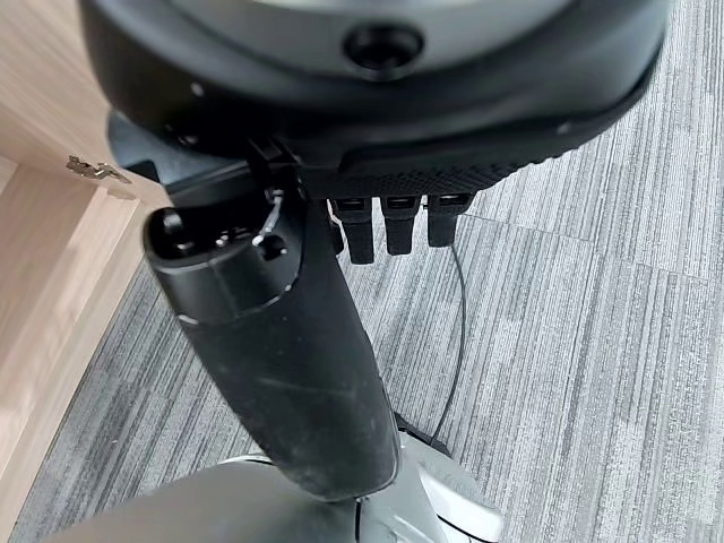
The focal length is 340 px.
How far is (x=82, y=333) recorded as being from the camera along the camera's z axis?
0.572 meters

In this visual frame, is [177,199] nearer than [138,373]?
Yes

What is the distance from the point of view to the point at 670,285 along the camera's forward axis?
0.520 m

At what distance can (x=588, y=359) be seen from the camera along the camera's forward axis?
50.8cm

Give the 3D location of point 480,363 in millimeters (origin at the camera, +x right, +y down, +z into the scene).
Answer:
(183, 125, 521)

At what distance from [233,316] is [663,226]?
70.2cm

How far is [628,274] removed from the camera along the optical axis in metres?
0.532

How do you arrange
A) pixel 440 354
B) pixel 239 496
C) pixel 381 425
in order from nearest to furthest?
pixel 381 425
pixel 239 496
pixel 440 354

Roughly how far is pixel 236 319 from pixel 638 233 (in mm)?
673

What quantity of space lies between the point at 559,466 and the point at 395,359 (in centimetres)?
26.9

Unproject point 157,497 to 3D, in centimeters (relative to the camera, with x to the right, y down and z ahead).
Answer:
(-8.1, 8.6, 13.6)

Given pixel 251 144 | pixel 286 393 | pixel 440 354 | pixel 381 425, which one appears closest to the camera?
pixel 251 144

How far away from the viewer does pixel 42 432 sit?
1.821 feet

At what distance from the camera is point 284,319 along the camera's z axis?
0.232ft

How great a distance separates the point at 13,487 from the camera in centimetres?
52.8

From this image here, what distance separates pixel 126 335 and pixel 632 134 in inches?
37.28

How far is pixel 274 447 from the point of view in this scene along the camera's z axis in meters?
0.096

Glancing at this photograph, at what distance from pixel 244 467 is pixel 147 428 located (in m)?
0.504

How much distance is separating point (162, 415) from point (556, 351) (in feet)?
2.058

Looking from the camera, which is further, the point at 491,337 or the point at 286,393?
the point at 491,337

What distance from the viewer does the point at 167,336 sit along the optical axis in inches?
23.15

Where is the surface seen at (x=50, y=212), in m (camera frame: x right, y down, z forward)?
(-0.538, -0.121, 0.590)

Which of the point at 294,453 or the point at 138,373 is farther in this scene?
the point at 138,373
